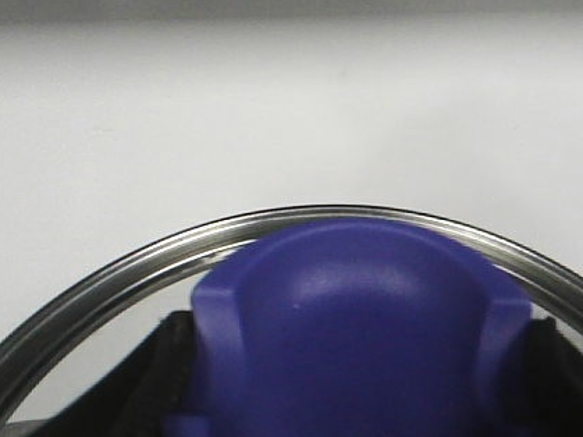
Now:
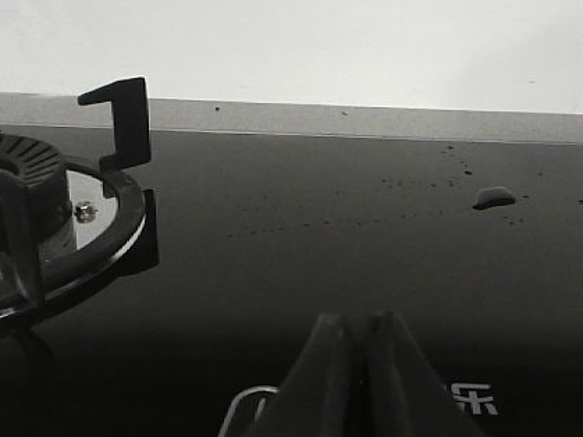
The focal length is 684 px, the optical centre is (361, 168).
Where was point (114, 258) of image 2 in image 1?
out of view
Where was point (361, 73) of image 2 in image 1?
hidden
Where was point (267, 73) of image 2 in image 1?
hidden
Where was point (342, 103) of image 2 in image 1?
hidden
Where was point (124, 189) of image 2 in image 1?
out of view
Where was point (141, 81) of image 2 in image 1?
out of view
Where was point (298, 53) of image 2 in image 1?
hidden
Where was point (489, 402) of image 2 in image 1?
out of view
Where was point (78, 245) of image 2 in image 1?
out of view
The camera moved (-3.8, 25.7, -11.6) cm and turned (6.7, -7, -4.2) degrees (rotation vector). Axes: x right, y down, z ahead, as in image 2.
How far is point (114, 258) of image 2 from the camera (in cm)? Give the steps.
In image 1: out of view, so can't triangulate
Estimated depth ≈ 32.6 cm
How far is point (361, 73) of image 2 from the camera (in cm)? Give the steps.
In image 1: hidden, so can't triangulate
Estimated depth ≈ 56.4 cm
